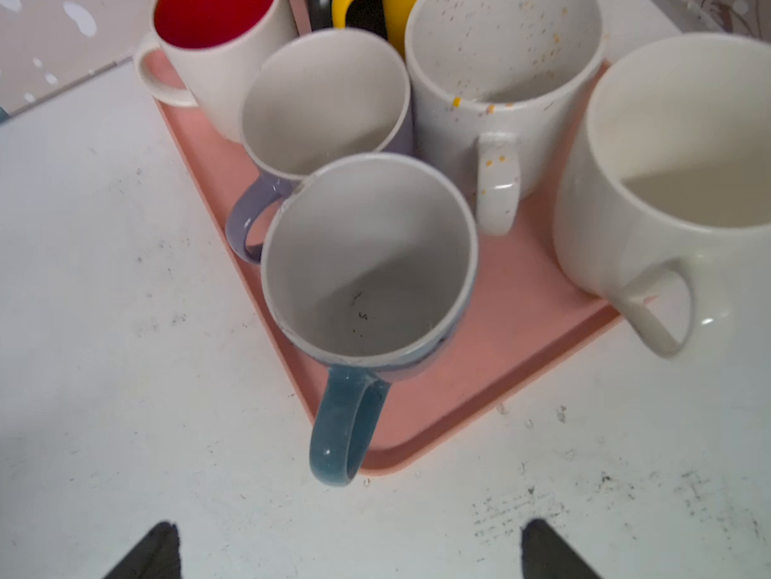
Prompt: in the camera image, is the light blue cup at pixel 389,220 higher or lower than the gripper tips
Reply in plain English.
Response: In the camera image, the light blue cup at pixel 389,220 appears higher than the gripper tips.

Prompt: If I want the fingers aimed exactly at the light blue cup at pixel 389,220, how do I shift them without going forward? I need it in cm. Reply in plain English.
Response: Needs 2.0 centimeters to the right and 2.6 centimeters up to point at the light blue cup at pixel 389,220.

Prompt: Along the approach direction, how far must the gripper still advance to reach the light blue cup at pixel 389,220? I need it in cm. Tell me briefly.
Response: 13.3 centimeters more.

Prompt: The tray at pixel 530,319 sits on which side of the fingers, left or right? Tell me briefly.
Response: Right, as far as I can tell.

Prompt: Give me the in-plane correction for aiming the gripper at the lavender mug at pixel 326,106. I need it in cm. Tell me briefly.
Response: 1.2 centimeters to the left and 6.7 centimeters up.

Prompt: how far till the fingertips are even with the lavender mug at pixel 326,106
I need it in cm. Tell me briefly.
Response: That'd be 20.5 centimeters.

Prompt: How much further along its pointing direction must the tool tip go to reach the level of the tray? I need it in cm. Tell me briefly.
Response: 15.0 centimeters ahead.

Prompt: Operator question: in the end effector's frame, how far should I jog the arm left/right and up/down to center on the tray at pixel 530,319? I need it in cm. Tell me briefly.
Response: Go 10.4 centimeters to the right and 3.4 centimeters down.

